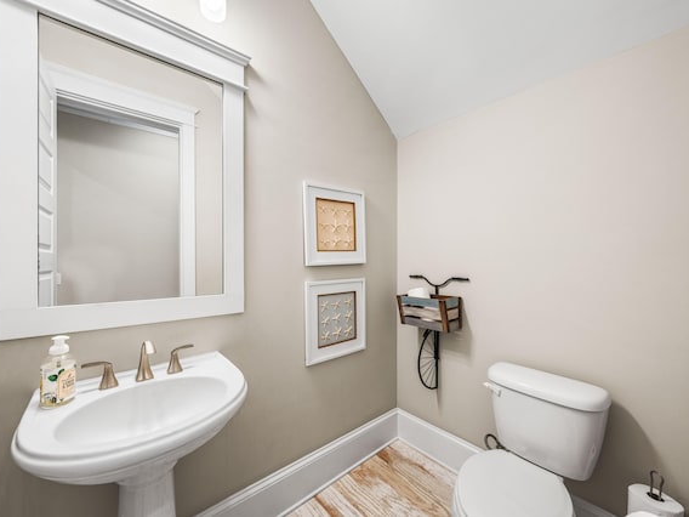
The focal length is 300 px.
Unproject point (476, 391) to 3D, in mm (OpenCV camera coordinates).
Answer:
(694, 709, 1654)

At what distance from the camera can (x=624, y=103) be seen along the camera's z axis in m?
1.22

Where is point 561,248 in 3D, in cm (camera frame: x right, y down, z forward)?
(94, -4, 137)

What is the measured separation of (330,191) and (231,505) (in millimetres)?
1504

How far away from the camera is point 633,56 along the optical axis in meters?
1.20

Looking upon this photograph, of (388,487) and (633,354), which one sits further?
(388,487)

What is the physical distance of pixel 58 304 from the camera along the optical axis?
0.92 m

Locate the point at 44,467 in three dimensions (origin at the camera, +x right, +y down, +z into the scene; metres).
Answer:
(-0.63, 0.44, 0.60)

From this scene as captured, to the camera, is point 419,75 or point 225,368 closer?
point 225,368

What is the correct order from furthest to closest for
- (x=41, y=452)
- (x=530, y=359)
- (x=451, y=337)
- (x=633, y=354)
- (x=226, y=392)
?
(x=451, y=337) → (x=530, y=359) → (x=633, y=354) → (x=226, y=392) → (x=41, y=452)

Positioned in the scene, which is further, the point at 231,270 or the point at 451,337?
the point at 451,337

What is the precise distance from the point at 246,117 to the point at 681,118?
1.62m

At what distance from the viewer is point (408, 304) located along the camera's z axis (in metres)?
1.72

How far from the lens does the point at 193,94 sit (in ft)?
3.97

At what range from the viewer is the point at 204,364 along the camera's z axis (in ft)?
3.67

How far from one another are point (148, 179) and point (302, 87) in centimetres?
87

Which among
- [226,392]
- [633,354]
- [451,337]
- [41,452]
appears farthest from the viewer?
[451,337]

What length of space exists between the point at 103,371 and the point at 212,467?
61cm

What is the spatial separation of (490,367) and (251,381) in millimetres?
1149

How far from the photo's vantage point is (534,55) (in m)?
1.35

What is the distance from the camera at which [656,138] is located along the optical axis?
115 cm

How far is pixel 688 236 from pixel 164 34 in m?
2.01

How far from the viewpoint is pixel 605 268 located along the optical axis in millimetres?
1262
